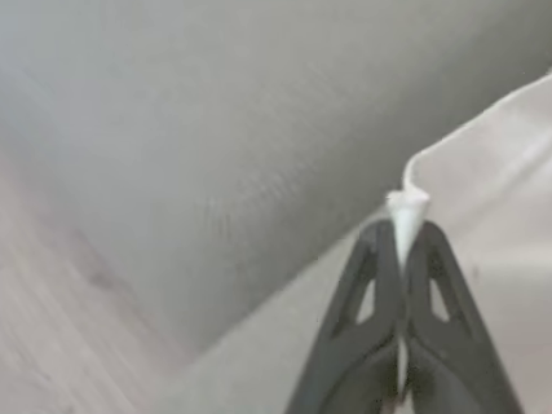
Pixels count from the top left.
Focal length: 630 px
Does the surface at <329, 185> fall at a range of less than 99 cm from the camera? Yes.
how far away is the surface at <49, 375> from the camera in this shot
Use cm. 82.6 cm.
Judging by depth only, is the surface at <26, 193> nearer to the viewer than the surface at <207, 126>? No.
Tell me how far into the scene the surface at <273, 237> sits, measured from the camera. Use cm. 42.7 cm.
In terms of distance from the camera, by what margin does the surface at <49, 108> exceed the surface at <531, 36>? Use cm. 10.4 cm.
